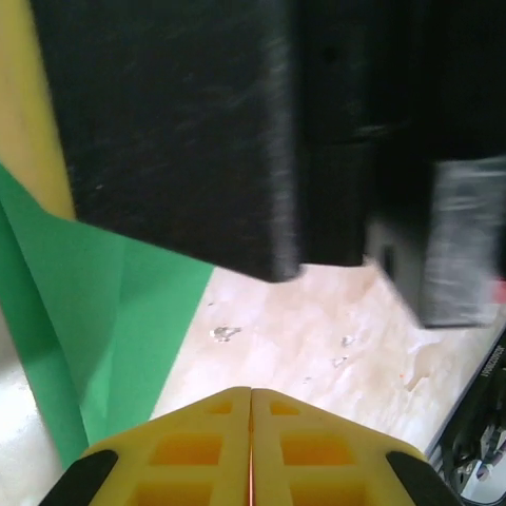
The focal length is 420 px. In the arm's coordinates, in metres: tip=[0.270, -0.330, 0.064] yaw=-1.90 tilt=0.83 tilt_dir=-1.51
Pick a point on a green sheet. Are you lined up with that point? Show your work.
Green sheet: at (98, 303)
Where the gripper would land if it went straight down: (140, 348)
Error right in the picture ≈ -0.012 m
Error up in the picture ≈ 0.017 m
Picture right, in the arm's axes = (cos(yaw), sin(yaw)) = (cos(-1.90), sin(-1.90)) = (-0.323, -0.946)
Picture up, in the arm's axes = (-sin(yaw), cos(yaw)) = (0.946, -0.323)
Move = error right * picture right + error up * picture up = -0.012 * (-0.323, -0.946) + 0.017 * (0.946, -0.323) = (0.020, 0.006) m
New position = tip + move = (0.270, -0.330) + (0.020, 0.006) = (0.290, -0.324) m
Length of the move = sqrt(0.020^2 + 0.006^2) = 0.021 m
Lined up (within 0.02 m)? 0.021 >= 0.02, so no
